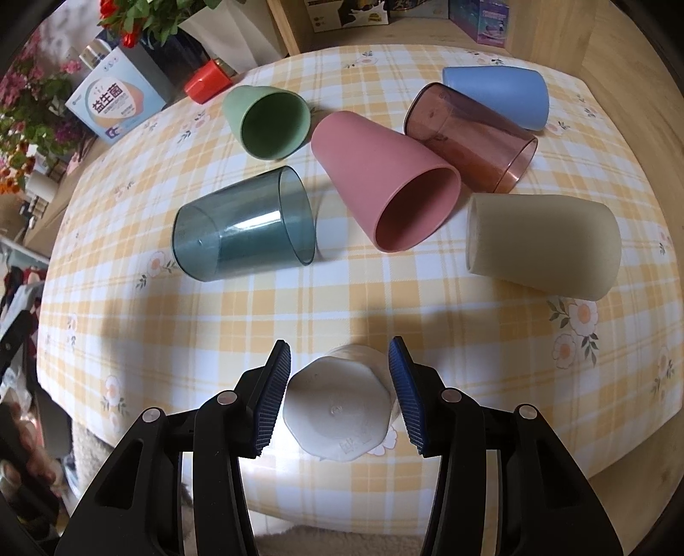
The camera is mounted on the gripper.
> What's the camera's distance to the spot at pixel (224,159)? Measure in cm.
Approximately 26 centimetres.
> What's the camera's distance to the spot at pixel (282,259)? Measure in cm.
Approximately 16 centimetres.
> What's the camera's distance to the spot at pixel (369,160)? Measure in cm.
Approximately 14 centimetres.
